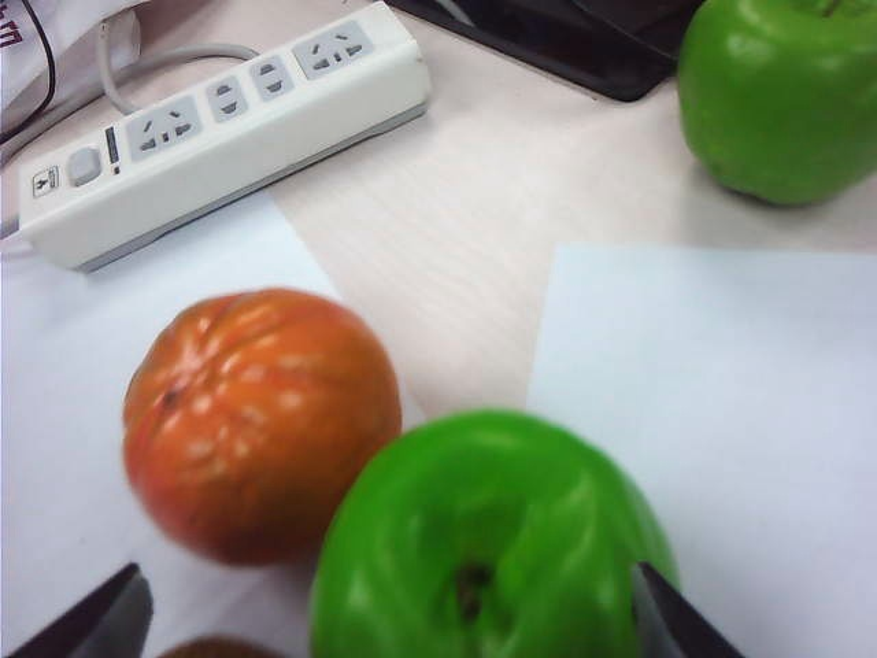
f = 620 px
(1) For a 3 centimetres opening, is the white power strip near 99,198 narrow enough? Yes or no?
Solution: no
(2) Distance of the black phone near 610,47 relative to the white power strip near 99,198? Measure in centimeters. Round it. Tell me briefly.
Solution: About 24 centimetres, straight-line.
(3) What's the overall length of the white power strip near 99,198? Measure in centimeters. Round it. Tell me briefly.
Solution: Approximately 19 centimetres.
